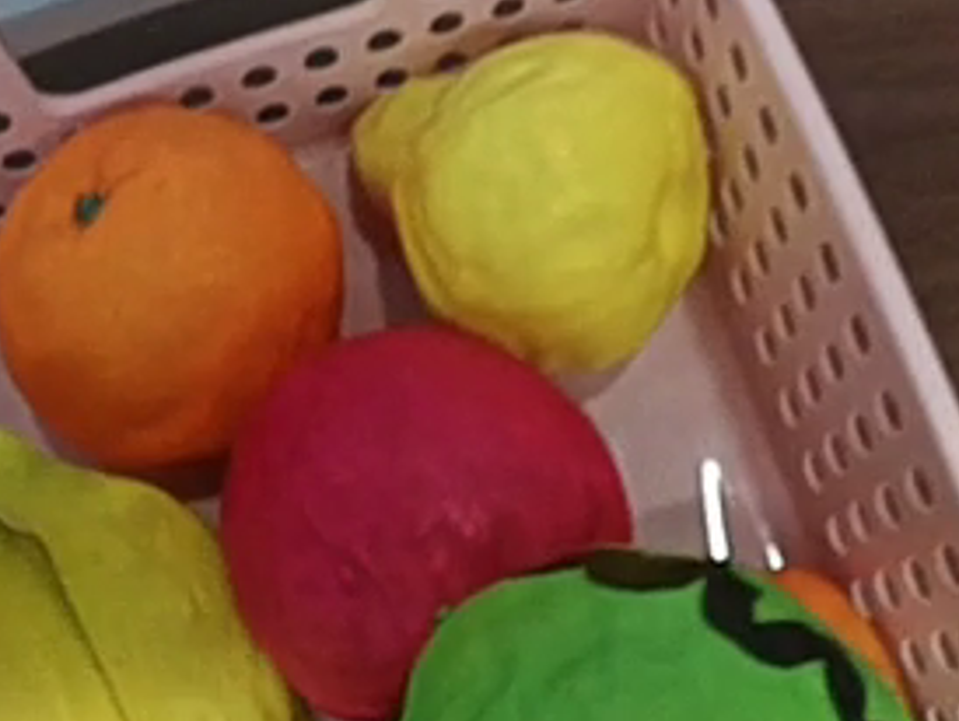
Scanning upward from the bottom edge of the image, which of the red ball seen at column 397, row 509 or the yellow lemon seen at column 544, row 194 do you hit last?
the yellow lemon
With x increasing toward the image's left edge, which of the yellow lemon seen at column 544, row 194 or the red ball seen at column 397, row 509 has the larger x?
the red ball
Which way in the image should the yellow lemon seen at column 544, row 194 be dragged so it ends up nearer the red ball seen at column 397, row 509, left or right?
left
